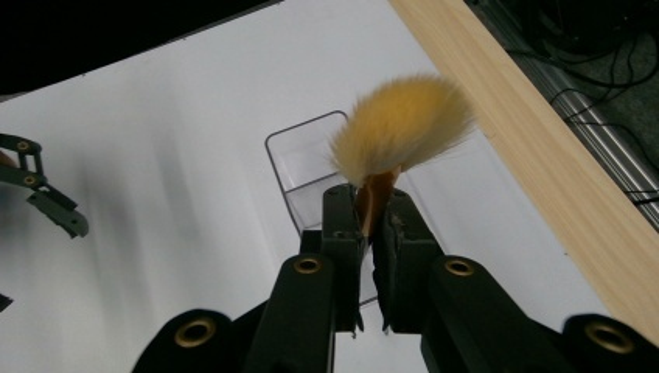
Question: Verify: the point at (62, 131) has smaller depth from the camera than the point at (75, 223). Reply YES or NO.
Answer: NO

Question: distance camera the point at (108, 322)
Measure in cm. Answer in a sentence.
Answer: Its depth is about 29.8 centimeters.

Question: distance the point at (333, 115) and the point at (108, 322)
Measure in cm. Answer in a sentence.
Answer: It comes to 26.9 centimeters.

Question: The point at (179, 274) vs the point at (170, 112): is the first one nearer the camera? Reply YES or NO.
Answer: YES

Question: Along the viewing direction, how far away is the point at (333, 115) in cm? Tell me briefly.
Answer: 24.4 centimeters, roughly.

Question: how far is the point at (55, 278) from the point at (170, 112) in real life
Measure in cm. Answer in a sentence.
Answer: I get 19.7 centimeters.

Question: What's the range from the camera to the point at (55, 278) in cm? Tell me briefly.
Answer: 31.5 centimeters, roughly.

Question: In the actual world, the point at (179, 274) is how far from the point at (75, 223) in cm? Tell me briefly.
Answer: Approximately 10.1 centimeters.

